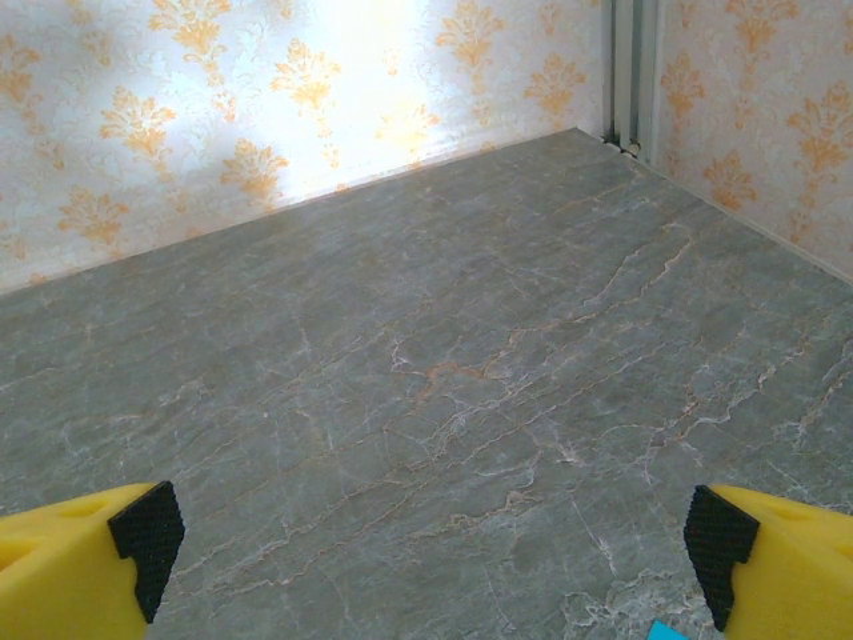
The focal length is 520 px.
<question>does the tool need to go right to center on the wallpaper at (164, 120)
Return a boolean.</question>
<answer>False</answer>
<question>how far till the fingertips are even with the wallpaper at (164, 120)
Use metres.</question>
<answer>Around 0.381 meters</answer>
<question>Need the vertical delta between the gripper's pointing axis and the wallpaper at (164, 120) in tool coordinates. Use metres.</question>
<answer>0.031 meters up</answer>
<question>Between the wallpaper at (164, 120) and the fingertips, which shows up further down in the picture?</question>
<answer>The fingertips</answer>
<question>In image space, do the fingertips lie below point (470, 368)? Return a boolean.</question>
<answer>True</answer>
